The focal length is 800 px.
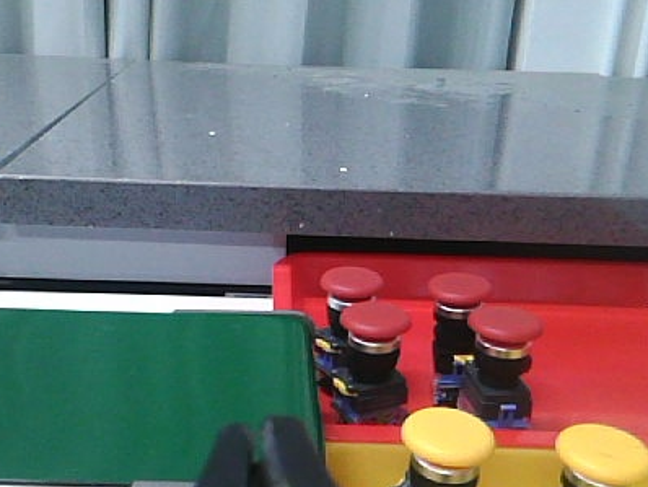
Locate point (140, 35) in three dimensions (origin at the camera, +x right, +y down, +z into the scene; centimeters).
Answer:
(-27.0, -30.7, 117.4)

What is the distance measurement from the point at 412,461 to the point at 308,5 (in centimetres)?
95.6

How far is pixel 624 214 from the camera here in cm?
61.2

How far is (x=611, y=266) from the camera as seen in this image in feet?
2.079

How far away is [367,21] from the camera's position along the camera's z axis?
1.205m

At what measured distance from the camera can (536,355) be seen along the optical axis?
56.3 cm

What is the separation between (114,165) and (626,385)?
398 millimetres

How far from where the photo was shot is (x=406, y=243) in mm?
635

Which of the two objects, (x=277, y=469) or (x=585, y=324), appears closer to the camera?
(x=277, y=469)

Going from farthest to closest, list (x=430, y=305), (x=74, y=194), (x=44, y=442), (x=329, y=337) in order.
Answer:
(x=430, y=305) > (x=74, y=194) > (x=329, y=337) > (x=44, y=442)

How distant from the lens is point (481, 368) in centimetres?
44.4

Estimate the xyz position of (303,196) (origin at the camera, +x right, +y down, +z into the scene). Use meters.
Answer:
(-0.015, -0.035, 0.596)

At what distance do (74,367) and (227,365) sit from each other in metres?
0.074

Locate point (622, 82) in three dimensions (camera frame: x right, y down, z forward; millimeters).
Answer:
(392, -212, 1113)

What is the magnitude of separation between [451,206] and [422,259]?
50 millimetres

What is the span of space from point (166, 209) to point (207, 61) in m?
0.680

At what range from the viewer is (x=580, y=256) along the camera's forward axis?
0.640 metres

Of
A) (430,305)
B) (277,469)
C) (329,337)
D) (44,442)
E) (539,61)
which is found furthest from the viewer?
(539,61)

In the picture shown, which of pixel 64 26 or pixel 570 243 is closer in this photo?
pixel 570 243

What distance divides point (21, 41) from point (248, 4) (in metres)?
0.344

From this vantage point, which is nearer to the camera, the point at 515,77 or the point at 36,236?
the point at 36,236

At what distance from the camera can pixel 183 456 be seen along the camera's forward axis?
0.321 metres

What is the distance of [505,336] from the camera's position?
0.426 m
